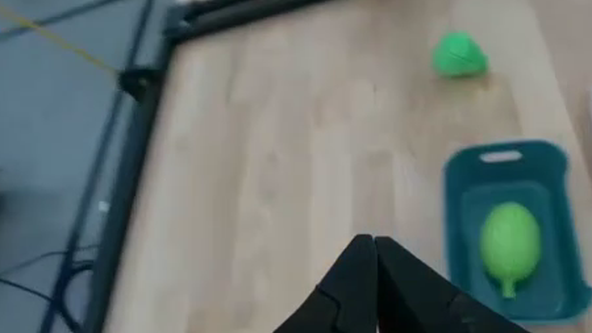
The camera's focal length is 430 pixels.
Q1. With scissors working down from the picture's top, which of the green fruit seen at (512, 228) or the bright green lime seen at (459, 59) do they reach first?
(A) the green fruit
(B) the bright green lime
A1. B

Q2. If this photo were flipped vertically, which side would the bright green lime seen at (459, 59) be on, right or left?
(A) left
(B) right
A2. B

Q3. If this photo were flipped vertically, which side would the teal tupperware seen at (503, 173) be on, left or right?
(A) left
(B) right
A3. B

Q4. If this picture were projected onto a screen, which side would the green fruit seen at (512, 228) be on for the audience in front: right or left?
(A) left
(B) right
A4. B

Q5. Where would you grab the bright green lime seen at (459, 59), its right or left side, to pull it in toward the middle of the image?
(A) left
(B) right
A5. A

